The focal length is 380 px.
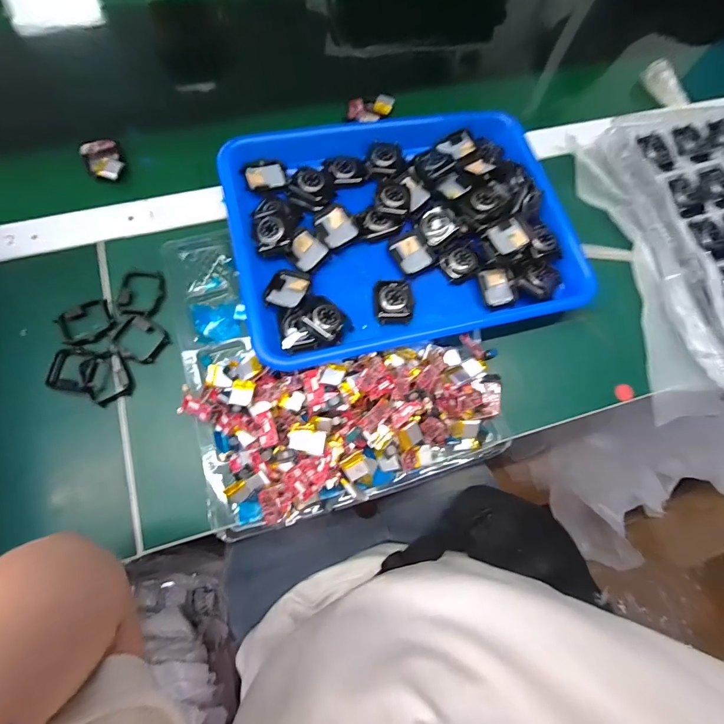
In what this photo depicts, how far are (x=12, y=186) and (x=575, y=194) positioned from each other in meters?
0.83

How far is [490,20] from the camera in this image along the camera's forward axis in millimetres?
869

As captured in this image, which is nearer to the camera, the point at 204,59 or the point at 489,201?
the point at 489,201

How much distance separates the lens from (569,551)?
1.396 feet

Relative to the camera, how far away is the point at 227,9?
0.91 metres

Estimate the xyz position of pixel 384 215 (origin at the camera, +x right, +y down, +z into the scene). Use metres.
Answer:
(0.022, -0.144, 0.372)

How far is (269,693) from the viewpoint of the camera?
0.27 metres

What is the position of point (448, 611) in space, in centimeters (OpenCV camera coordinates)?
(6.4, 18.2, 27.6)

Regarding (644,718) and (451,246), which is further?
(451,246)

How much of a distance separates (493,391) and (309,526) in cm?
29.0

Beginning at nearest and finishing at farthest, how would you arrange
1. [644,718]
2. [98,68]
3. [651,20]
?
[644,718] < [651,20] < [98,68]

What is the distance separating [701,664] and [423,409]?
207mm

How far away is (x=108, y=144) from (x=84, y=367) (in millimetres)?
250

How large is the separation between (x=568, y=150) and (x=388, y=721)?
539 millimetres

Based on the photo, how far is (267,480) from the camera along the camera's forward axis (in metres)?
0.31

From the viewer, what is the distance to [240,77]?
1.03 metres

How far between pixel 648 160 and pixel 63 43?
1515mm

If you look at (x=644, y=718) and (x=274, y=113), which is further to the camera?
(x=274, y=113)

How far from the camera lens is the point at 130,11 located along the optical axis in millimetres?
1094

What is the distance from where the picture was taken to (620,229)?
1.354 feet

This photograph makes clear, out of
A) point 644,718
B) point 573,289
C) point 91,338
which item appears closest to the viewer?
point 644,718

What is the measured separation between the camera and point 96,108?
1220mm

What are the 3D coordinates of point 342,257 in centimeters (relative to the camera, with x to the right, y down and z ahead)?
(-1.8, -10.1, 36.4)
